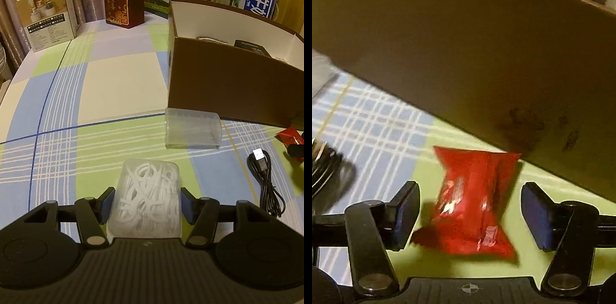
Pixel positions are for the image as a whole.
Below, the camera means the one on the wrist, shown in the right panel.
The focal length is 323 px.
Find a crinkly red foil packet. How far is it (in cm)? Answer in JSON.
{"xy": [475, 202], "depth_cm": 13.3}
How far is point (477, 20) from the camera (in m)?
0.12
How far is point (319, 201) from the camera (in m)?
0.17
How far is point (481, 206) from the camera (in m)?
0.13
